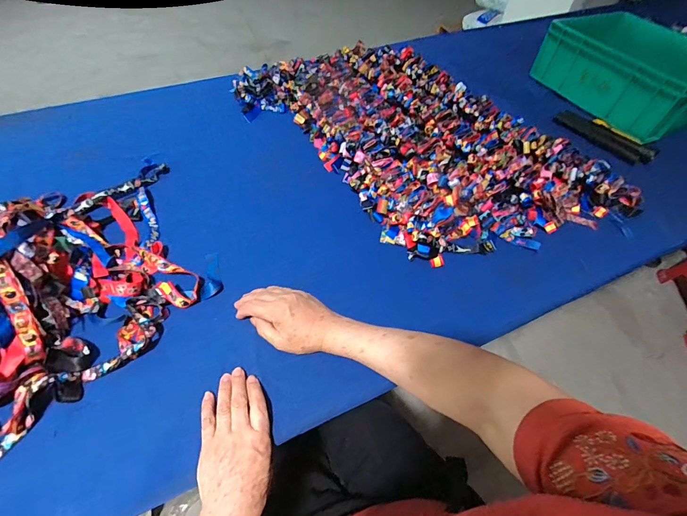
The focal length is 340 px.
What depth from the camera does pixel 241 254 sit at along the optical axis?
629mm

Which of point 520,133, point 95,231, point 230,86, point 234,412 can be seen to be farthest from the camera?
point 230,86

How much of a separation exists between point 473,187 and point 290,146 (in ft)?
1.407

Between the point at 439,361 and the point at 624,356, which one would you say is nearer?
the point at 439,361

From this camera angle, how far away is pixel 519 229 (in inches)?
24.98

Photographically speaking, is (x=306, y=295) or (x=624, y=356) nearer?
(x=306, y=295)

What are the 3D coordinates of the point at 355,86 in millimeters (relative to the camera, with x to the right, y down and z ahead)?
(31, -459, 901)

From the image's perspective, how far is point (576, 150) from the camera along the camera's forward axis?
0.732m

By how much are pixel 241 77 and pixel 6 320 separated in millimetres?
757

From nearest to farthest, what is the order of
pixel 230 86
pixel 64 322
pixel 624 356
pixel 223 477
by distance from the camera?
pixel 223 477 → pixel 64 322 → pixel 230 86 → pixel 624 356

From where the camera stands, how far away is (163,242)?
610 millimetres

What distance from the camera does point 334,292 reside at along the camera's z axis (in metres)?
0.609

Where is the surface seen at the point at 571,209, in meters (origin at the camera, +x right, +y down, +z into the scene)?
(0.458, -0.097, 0.677)

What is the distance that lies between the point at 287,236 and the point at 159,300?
0.251 meters

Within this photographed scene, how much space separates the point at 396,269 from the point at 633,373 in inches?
52.44

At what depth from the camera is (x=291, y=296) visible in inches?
19.19

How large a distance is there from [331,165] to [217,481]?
1.955 feet

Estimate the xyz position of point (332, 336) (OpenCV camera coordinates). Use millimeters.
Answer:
(-15, 106, 456)

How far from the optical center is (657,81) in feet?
2.329

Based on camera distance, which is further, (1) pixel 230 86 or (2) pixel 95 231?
(1) pixel 230 86

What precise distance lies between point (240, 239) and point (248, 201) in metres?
0.107

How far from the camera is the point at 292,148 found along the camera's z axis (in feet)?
2.636

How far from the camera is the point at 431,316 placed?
0.573 metres
